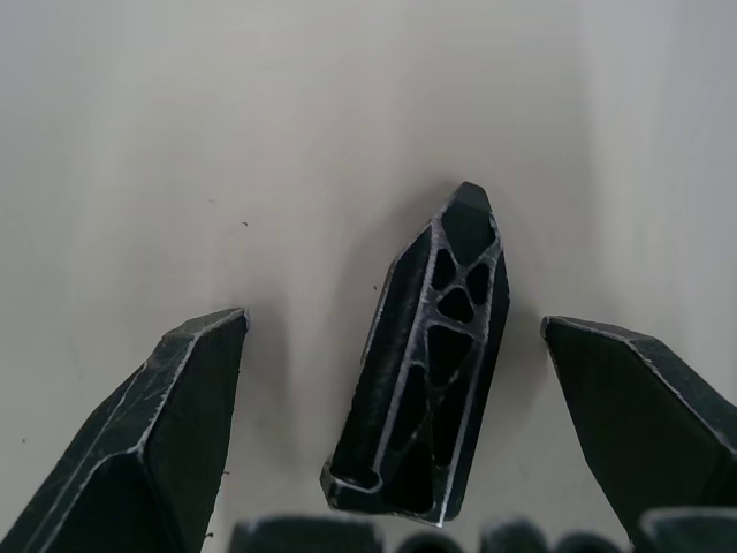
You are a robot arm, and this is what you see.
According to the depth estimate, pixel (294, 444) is 9.8 centimeters from the camera.
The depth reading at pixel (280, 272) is 10.5 centimeters.
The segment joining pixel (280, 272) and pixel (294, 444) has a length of 3.8 centimeters.
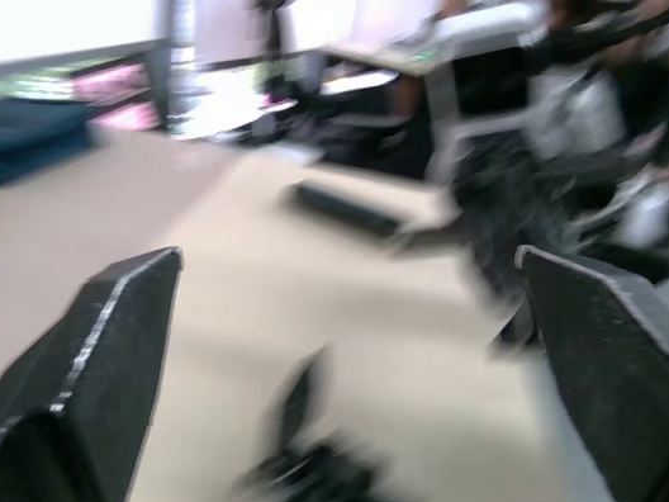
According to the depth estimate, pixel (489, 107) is 23.5 centimeters from the camera.
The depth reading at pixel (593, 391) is 7.9 centimeters.
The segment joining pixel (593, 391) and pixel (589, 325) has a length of 1.0 centimeters.
